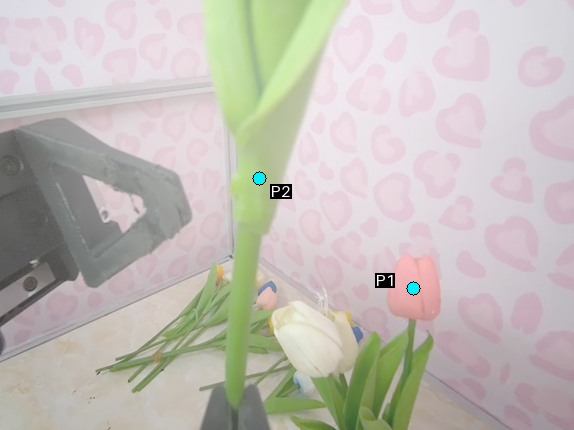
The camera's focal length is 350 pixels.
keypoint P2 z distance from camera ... 6.4 centimeters.
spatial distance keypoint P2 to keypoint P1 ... 23.5 centimeters.
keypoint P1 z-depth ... 27.3 centimeters.
